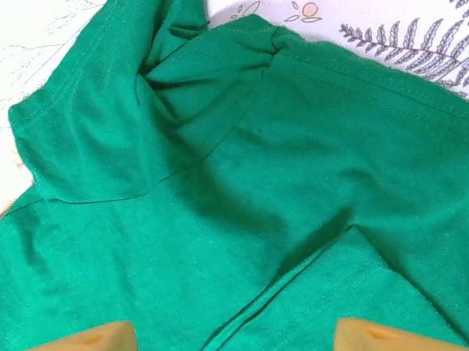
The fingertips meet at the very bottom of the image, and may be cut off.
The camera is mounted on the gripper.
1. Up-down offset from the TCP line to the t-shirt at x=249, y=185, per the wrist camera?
0.4 cm up.
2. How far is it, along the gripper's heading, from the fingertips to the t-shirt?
Roughly 10.3 cm.
